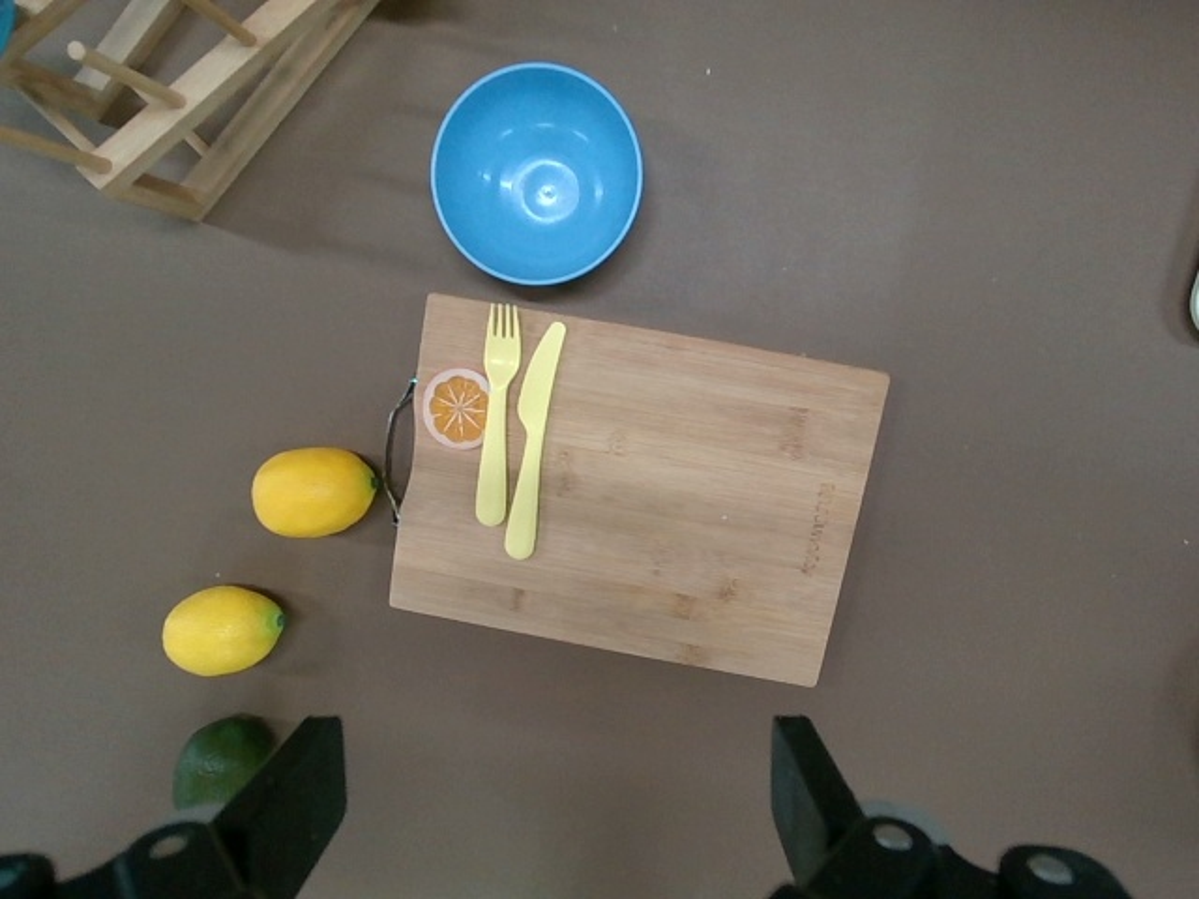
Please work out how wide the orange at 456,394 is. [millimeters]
around 45 millimeters
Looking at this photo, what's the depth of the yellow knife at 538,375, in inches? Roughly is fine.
around 20 inches
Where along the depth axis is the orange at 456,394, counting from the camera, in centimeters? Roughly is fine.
around 52 centimeters
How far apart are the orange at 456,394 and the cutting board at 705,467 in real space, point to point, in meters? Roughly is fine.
around 0.19 meters
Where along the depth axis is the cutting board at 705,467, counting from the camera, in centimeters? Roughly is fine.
around 52 centimeters
